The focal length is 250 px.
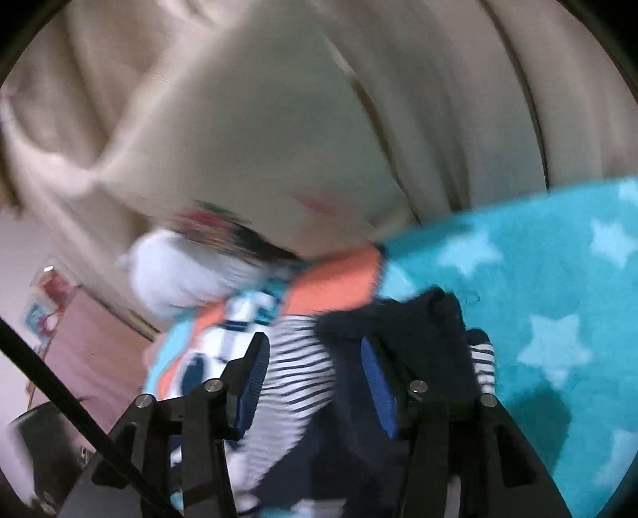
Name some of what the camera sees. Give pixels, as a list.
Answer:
- pants [303, 371]
- star-patterned teal blanket [558, 279]

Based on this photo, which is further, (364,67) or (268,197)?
(268,197)

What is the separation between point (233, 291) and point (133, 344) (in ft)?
4.422

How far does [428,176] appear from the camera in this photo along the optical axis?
206 mm

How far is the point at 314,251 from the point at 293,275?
0.061 metres

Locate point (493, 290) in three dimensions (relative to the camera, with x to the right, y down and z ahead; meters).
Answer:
(0.129, 0.012, 0.144)

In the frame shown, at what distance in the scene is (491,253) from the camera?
15.9 cm

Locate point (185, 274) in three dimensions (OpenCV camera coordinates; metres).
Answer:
(-0.219, 0.001, 0.365)

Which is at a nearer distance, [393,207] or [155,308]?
[393,207]

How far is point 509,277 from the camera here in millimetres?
139

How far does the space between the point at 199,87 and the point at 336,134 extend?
0.100 metres

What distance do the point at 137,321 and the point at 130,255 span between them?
110.9cm

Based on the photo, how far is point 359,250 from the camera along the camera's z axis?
10.31 inches

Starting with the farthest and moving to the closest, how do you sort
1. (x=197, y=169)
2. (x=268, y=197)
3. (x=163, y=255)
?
1. (x=163, y=255)
2. (x=268, y=197)
3. (x=197, y=169)

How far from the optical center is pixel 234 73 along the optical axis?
0.100m

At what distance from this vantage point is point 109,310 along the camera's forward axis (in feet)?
3.426

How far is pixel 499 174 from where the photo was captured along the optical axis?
0.554ft

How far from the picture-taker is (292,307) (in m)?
0.276
